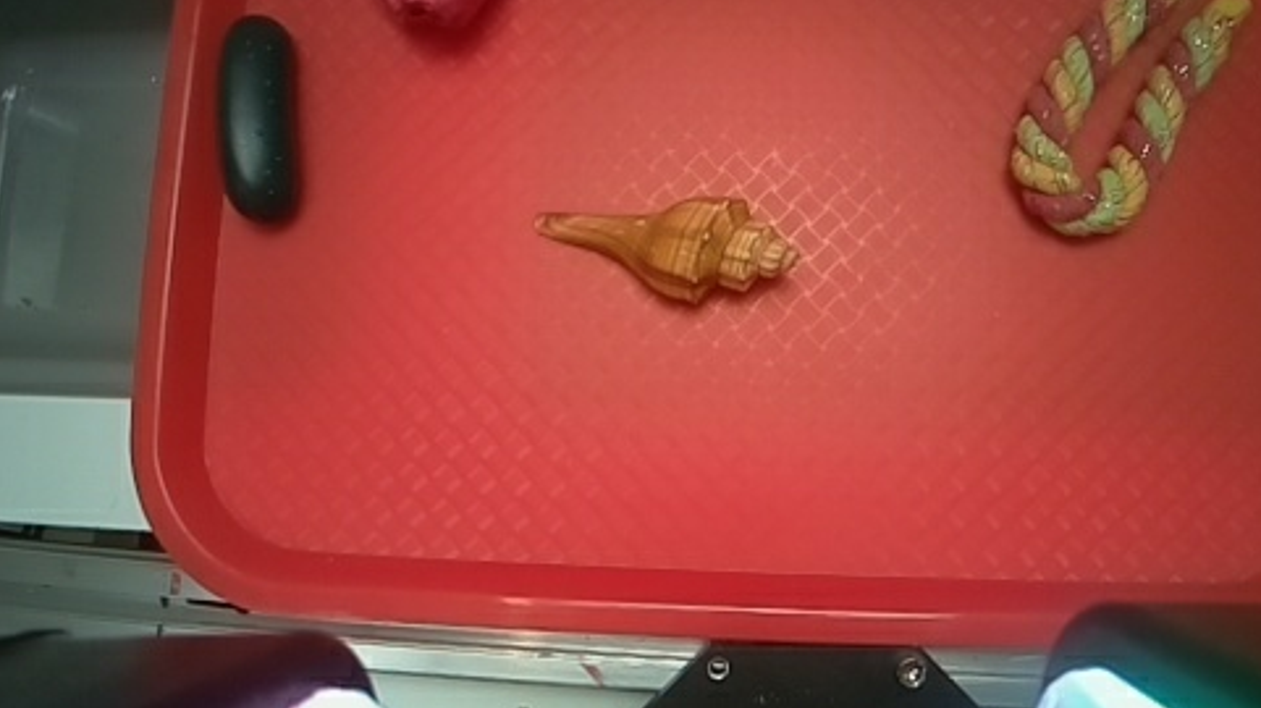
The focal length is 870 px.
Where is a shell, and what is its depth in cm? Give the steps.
Location: (675, 245)
Edge pixels: (665, 212), (675, 303)
Size in pixels = √((675 − 665)² + (303 − 212)²) = 92 px
Physical size ≈ 2.9 cm
Depth = focal length × physical size ÷ size in pixels = 870 × 2.9 ÷ 92 = 27.4 cm
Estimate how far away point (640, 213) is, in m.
0.295
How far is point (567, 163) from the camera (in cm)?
29.8
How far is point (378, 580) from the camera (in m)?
0.279
